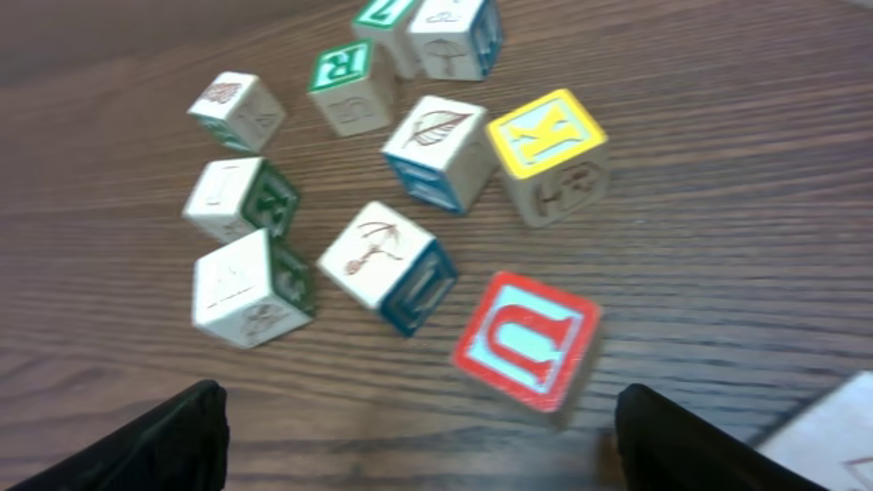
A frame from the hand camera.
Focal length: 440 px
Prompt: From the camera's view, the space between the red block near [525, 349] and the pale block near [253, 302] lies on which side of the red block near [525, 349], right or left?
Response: Left.

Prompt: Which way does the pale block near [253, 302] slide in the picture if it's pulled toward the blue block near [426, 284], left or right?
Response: Right.

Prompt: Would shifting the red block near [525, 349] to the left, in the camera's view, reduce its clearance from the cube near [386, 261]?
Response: Yes.

